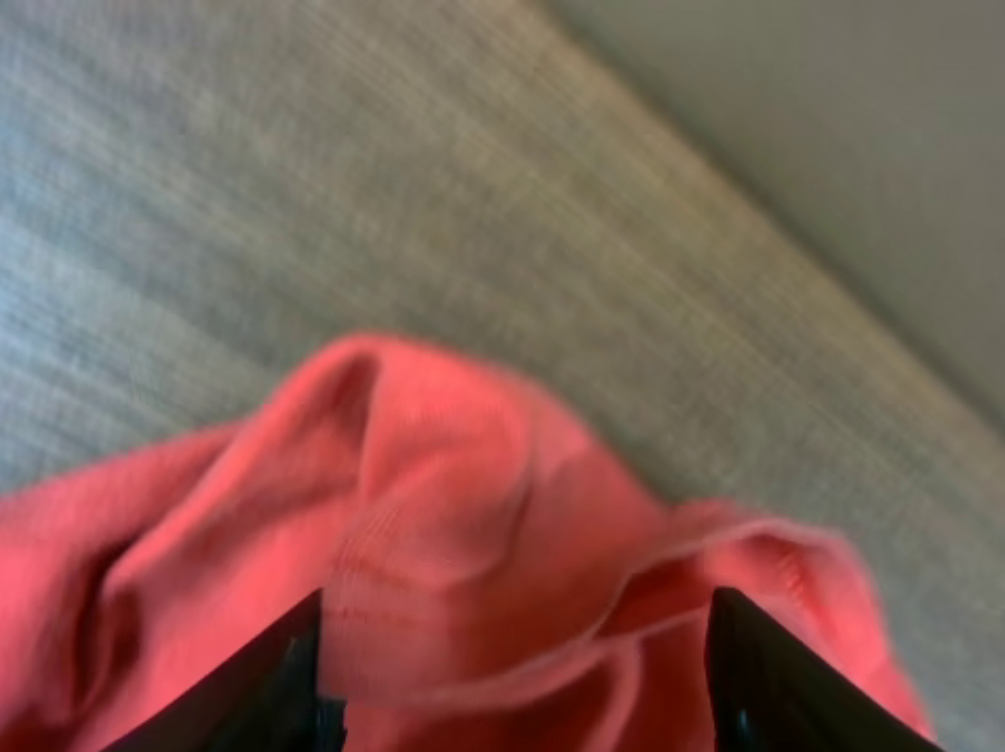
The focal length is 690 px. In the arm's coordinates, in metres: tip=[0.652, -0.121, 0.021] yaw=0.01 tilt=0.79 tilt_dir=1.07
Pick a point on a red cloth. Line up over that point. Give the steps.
Red cloth: pixel (414, 491)
Spot straight below the gripper: (488, 612)
Error right in the image ≈ -0.014 m
Error up in the image ≈ 0.018 m
Image right, in the arm's axes = (cos(yaw), sin(yaw)) = (cos(0.01), sin(0.01)) = (1.000, 0.010)
Image up, in the arm's axes = (-sin(yaw), cos(yaw)) = (-0.010, 1.000)
Move = error right * image right + error up * image up = -0.014 * (1.000, 0.010) + 0.018 * (-0.010, 1.000) = (-0.014, 0.018) m
New position = tip + move = (0.652, -0.121) + (-0.014, 0.018) = (0.638, -0.103) m
Length of the move = sqrt((-0.014)^2 + 0.018^2) = 0.023 m
Lined up before the move (within 0.02 m)? 0.023 >= 0.02, so no
